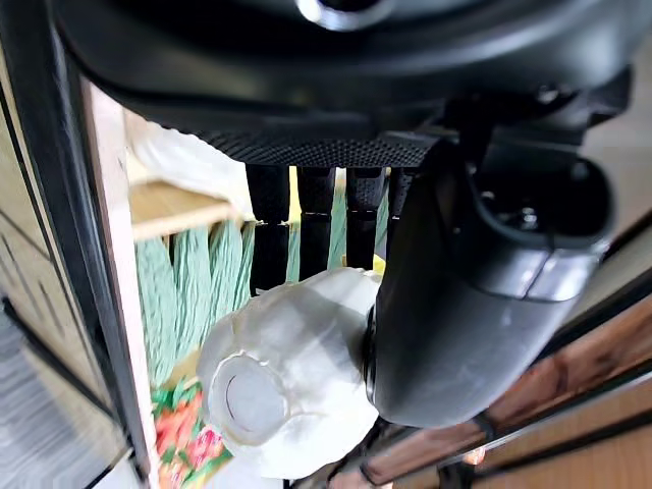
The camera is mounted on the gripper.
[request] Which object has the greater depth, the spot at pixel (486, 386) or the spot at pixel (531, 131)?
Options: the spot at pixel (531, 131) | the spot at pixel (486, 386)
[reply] the spot at pixel (486, 386)
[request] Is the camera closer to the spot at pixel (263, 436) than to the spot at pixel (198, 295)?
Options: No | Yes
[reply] Yes
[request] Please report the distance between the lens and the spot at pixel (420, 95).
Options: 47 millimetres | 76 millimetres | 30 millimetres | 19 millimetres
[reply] 47 millimetres
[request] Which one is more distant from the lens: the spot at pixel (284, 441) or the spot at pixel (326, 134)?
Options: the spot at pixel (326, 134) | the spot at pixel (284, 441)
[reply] the spot at pixel (284, 441)
